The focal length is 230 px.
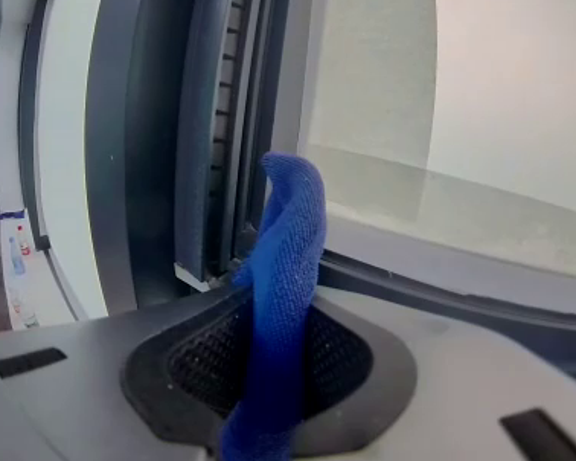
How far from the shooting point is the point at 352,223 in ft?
0.528

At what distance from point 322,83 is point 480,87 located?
0.107 m

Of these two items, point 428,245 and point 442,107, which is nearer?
point 442,107

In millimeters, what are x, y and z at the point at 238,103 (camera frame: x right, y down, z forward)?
(-26, -65, 104)

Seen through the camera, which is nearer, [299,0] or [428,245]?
[299,0]

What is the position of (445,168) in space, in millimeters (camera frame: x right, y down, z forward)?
(101, -35, 128)

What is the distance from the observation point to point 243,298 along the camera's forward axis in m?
0.092

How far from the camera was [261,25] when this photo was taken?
0.300ft

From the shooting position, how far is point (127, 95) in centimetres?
8.4

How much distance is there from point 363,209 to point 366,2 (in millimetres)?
150

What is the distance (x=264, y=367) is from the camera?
0.093m

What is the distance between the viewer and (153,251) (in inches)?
5.19

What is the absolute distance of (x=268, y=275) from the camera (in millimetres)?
88

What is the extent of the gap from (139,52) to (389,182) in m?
0.167

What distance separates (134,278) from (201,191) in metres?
0.074

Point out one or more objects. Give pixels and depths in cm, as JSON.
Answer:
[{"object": "cloth", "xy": [285, 296], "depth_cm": 8.5}]

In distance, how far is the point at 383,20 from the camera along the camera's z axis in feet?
0.354

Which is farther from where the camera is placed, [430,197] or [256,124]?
[430,197]
